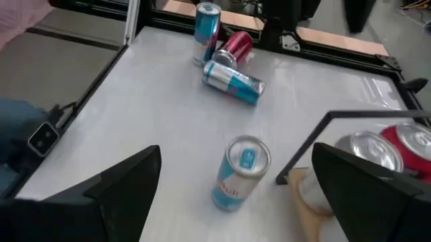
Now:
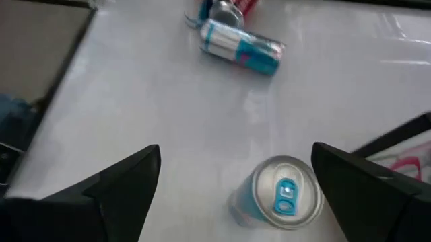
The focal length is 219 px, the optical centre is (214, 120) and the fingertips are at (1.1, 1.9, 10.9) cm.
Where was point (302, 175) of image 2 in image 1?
[258, 148]
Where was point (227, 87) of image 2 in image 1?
[220, 110]
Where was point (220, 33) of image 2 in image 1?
[218, 70]
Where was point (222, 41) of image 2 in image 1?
[219, 76]
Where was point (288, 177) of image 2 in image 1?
[250, 149]
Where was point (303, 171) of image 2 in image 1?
[258, 145]
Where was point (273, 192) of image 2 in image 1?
[240, 156]
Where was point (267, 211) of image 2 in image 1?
[236, 167]
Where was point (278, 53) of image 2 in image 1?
[259, 87]
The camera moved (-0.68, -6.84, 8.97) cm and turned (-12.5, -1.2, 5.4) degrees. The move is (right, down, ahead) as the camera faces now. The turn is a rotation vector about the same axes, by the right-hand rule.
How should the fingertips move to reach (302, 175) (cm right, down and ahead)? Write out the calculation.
In image 1: (258, 148)
Lens distortion: small
Corrected for the turn = (258, 148) rotated by (12.5, 1.2, -5.4) degrees = (263, 96)
Shift in y = 96 - 175 = -79 px
Pixels from centre = 96 - 120 = -24 px
Depth = (focal length * move down - pixels from centre * move ahead) / shift = (219 * (-6.84) - (-24) * 8.97) / (-79) = (-1497.96 - (-215.28)) / (-79) = -1282.68 / (-79) = 16.2 cm
Right of the camera = (x - centre x) * depth / focal length = (302 - 214) * 16.2 / 219 = 6.5 cm
Down from the camera = (y - centre y) * depth / focal length = (175 - 120) * 16.2 / 219 = 4.1 cm
From the fingertips = (right, down, depth) - fingertips = (6.5, 4.1, 16.2) - (1.1, 1.9, 10.9) = (5.4, 2.2, 5.3) cm
Between the fingers? no
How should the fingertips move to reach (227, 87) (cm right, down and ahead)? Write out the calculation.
In image 1: (220, 110)
Lens distortion: small
Corrected for the turn = (220, 110) rotated by (12.5, 1.2, -5.4) degrees = (222, 60)
Shift in y = 60 - 87 = -27 px
Pixels from centre = 60 - 120 = -60 px
Depth = (focal length * move down - pixels from centre * move ahead) / shift = (219 * (-6.84) - (-60) * 8.97) / (-27) = (-1497.96 - (-538.2)) / (-27) = -959.76 / (-27) = 35.5 cm
Right of the camera ~ 2.2 cm
Down from the camera ~ -5.5 cm
From the fingertips = (right, down, depth) - fingertips = (2.2, -5.5, 35.5) - (1.1, 1.9, 10.9) = (1.1, -7.4, 24.6) cm
Between the fingers? no
